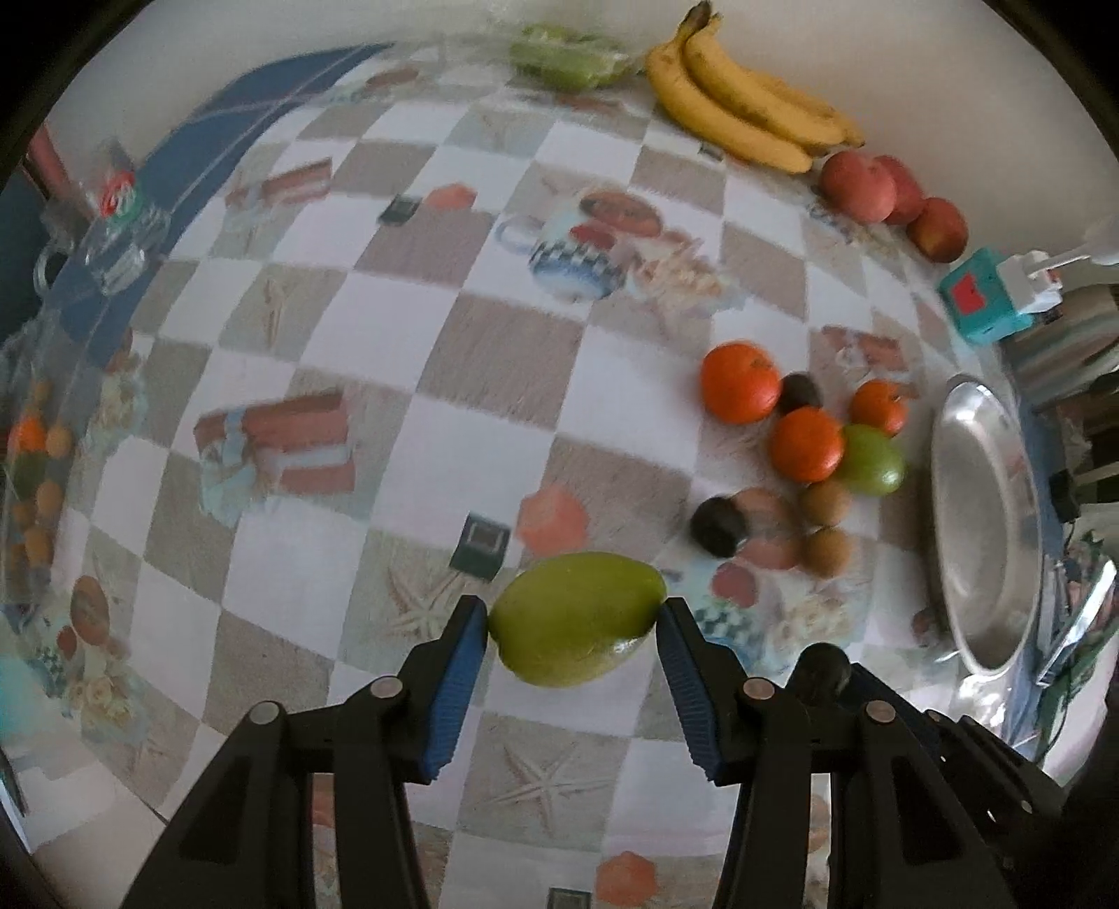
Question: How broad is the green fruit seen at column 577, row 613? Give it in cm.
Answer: 3.7cm

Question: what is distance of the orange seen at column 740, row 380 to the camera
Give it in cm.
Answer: 18.0cm

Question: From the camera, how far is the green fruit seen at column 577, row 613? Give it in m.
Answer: 0.115m

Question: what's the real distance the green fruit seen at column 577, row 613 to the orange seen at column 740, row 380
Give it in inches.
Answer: 5.1in

